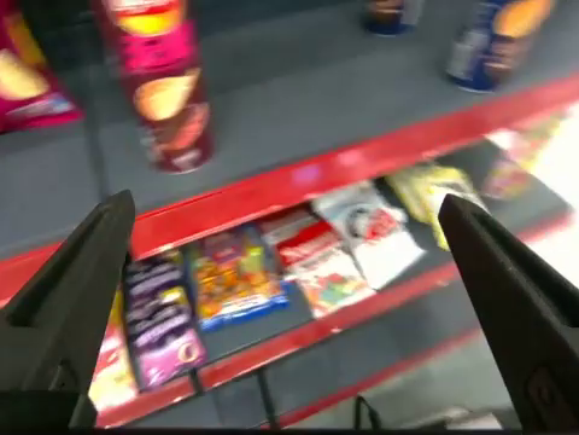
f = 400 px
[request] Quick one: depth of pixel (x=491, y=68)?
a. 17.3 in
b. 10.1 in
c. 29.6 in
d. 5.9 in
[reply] a. 17.3 in
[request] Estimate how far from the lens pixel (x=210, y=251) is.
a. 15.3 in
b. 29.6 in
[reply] b. 29.6 in
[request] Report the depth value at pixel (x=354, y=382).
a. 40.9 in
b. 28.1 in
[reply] a. 40.9 in
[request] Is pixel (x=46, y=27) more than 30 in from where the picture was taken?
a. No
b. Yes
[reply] a. No
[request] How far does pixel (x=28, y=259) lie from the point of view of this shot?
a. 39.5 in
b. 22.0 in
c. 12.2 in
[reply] c. 12.2 in
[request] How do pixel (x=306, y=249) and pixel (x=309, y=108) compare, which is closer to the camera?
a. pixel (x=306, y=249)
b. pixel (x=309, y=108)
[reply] b. pixel (x=309, y=108)
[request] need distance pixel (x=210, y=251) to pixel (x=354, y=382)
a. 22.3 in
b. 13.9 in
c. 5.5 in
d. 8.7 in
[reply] a. 22.3 in
